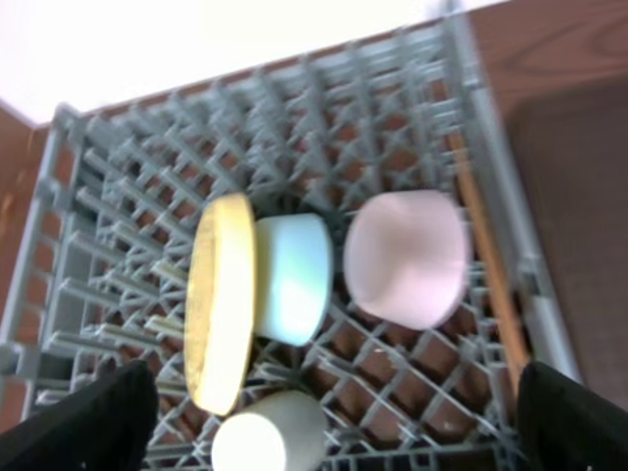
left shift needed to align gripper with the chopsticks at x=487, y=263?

no

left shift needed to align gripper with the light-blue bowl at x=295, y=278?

yes

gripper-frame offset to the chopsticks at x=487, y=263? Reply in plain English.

Using the gripper's own axes, the move from the fingertips to the chopsticks at x=487, y=263 is 144 millimetres right, 122 millimetres down and 268 millimetres forward.

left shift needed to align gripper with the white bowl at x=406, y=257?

no

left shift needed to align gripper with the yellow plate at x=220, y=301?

yes

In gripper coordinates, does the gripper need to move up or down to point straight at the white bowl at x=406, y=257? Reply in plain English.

To aim directly at the white bowl at x=406, y=257, the end effector must shift, in its own frame, down.

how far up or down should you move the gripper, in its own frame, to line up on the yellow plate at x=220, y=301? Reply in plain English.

In the gripper's frame, the vertical correction needed to align with the yellow plate at x=220, y=301 is 93 millimetres down.

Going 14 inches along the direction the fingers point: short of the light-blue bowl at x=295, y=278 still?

no

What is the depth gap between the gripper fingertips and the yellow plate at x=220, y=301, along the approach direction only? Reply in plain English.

The forward offset of the yellow plate at x=220, y=301 from the gripper's fingertips along the approach axis is 166 millimetres.

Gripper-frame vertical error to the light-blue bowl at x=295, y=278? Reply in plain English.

The up/down move of the end effector in its own frame that lines it up with the light-blue bowl at x=295, y=278 is 101 millimetres down.

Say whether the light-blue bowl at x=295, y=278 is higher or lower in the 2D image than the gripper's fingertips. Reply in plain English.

In the 2D image, the light-blue bowl at x=295, y=278 appears higher than the gripper's fingertips.

